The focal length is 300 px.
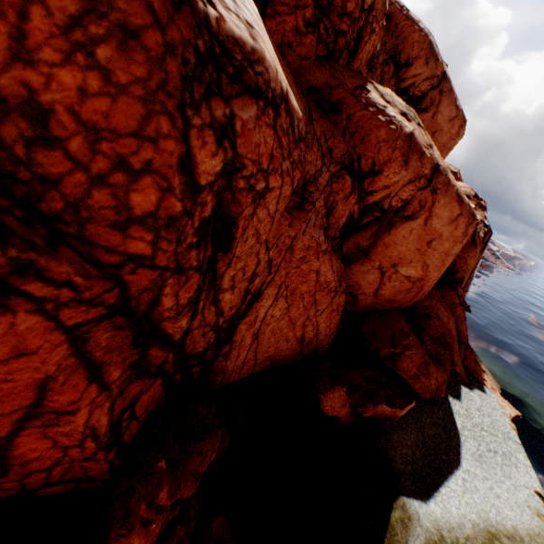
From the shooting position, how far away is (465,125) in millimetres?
31134

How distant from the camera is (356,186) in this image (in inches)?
597

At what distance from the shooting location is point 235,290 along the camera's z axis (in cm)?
960

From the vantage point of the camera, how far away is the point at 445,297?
28.1 m

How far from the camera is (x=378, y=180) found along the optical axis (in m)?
15.2

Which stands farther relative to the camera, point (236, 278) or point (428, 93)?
point (428, 93)

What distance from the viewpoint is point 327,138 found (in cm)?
1361

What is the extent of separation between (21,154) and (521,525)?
24450 mm

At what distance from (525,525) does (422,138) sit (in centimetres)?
2184

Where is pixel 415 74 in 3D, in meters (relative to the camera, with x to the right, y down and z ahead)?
(11.94, -16.44, 24.26)

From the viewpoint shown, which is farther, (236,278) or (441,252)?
(441,252)

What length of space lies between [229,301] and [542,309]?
101 meters

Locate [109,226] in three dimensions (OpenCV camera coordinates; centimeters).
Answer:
(-284, -79, 521)

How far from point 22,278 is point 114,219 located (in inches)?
62.4

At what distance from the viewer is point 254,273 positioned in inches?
406

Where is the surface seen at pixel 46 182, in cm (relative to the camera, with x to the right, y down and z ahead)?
(-363, -145, 481)

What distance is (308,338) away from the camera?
15.3 metres

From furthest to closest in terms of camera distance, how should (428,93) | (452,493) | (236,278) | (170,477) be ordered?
(428,93)
(452,493)
(236,278)
(170,477)

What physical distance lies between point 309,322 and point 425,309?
12.9 metres

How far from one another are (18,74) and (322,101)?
43.3 ft

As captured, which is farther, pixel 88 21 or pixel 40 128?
pixel 40 128

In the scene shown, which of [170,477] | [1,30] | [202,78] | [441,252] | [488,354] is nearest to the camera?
[1,30]

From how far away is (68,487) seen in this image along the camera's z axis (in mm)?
7812
